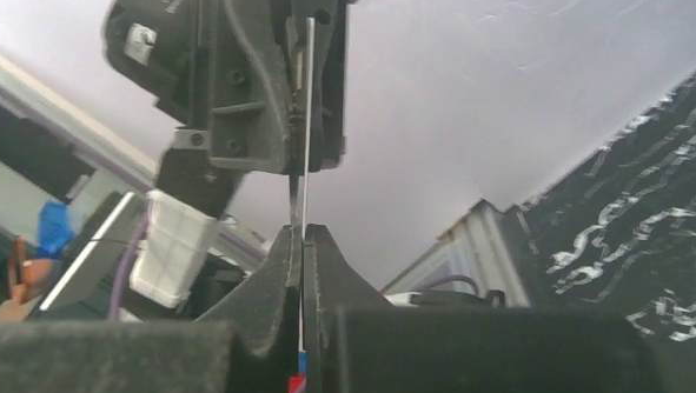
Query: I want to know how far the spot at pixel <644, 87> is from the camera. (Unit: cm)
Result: 65.8
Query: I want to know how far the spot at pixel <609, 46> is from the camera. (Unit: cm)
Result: 65.5
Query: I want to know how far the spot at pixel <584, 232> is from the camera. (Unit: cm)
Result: 59.6
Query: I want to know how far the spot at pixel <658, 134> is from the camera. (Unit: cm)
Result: 59.4
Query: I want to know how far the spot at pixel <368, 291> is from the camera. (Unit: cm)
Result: 9.5
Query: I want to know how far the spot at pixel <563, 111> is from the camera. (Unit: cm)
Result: 70.4
